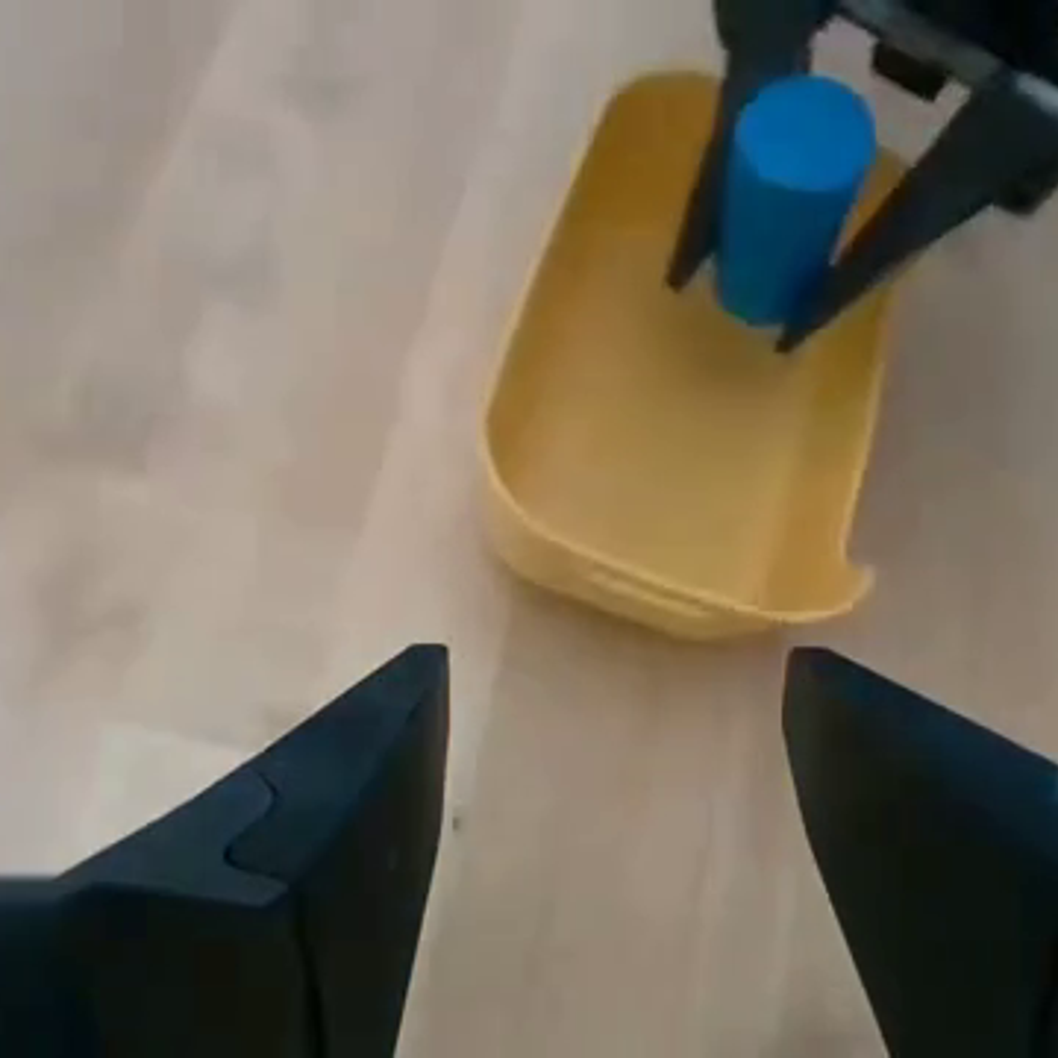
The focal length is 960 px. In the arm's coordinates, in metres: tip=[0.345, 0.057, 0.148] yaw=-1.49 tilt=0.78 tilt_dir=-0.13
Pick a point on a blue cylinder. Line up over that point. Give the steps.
Blue cylinder: pixel (789, 195)
Spot straight below the gripper: (454, 845)
Error right in the image ≈ 0.058 m
Error up in the image ≈ 0.129 m
Image right, in the arm's axes = (cos(yaw), sin(yaw)) = (cos(-1.49), sin(-1.49)) = (0.081, -0.997)
Image up, in the arm's axes = (-sin(yaw), cos(yaw)) = (0.997, 0.081)
Move = error right · image right + error up · image up = 0.058 · (0.081, -0.997) + 0.129 · (0.997, 0.081) = (0.133, -0.047) m
Goal = tip + move = (0.345, 0.057) + (0.133, -0.047) = (0.478, 0.010) m
Distance to move = √(0.133² + (-0.047)²) = 0.141 m
Already lined up (within 0.02 m)? 0.141 ≥ 0.02, so no
